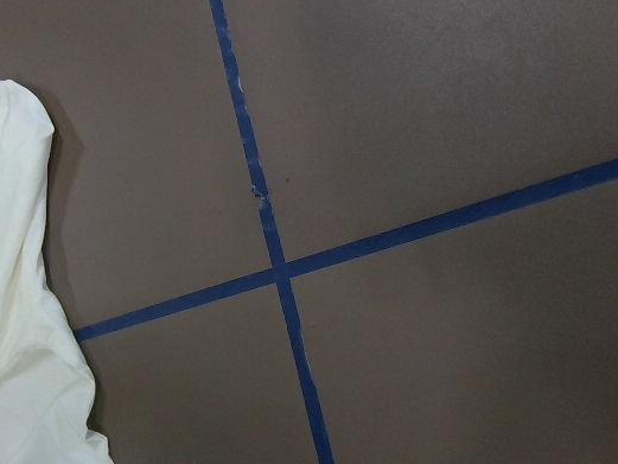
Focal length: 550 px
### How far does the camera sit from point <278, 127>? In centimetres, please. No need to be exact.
37 cm or so.

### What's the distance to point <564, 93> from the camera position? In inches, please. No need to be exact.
I'd estimate 12 in.

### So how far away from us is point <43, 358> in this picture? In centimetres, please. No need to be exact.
42 cm.

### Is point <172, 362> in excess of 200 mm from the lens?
yes

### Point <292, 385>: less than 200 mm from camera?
no

